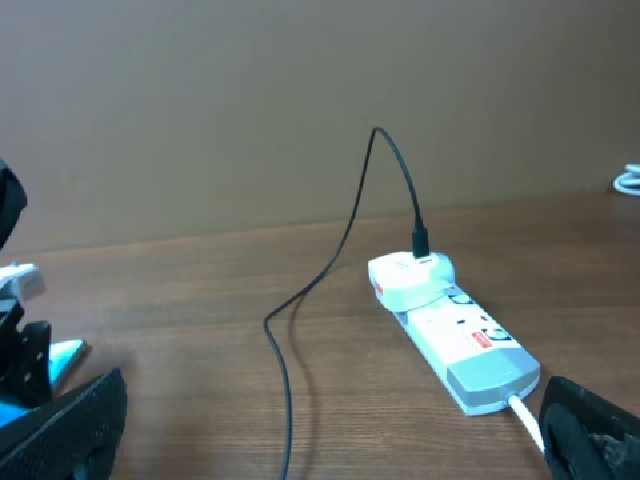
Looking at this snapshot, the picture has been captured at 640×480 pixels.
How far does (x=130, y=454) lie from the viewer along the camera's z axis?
0.319m

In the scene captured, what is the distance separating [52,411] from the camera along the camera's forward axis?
74 mm

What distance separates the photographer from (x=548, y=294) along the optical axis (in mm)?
399

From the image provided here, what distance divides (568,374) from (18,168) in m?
0.749

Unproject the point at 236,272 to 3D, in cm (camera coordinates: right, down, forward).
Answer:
(-10.3, 4.1, 54.4)

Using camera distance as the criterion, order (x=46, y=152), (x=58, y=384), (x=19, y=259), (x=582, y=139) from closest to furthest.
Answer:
(x=58, y=384), (x=582, y=139), (x=46, y=152), (x=19, y=259)

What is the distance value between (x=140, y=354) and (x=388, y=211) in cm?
37.2

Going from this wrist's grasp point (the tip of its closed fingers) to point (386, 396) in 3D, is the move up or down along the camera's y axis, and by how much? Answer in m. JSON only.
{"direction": "down", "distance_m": 0.084}

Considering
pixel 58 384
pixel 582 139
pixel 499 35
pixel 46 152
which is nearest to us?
pixel 58 384

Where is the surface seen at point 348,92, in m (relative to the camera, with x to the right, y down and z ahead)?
(0.038, -0.190, 0.557)

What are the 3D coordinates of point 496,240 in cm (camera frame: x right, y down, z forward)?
(20.9, 0.1, 50.2)

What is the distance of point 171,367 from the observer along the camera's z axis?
400 mm

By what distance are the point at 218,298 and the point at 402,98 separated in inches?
13.30

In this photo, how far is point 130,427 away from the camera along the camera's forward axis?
0.343m

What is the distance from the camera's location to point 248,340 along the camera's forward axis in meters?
0.416

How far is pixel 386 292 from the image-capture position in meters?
0.369

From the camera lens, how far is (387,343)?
378mm

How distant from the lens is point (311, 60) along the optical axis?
1.782 feet

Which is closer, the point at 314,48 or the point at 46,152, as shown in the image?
the point at 314,48

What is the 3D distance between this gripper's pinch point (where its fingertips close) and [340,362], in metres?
0.282

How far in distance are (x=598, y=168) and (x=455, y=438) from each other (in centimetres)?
46.5

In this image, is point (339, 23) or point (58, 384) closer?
point (58, 384)

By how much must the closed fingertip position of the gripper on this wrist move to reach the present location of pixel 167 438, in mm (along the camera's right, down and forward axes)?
(-117, 114, 232)

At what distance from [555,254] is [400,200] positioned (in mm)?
223

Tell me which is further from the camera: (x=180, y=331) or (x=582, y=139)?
(x=582, y=139)

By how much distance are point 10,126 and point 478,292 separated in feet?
2.188

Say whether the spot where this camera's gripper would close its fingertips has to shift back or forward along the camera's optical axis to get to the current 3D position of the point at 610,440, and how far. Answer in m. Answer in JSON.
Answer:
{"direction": "back", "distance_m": 0.024}
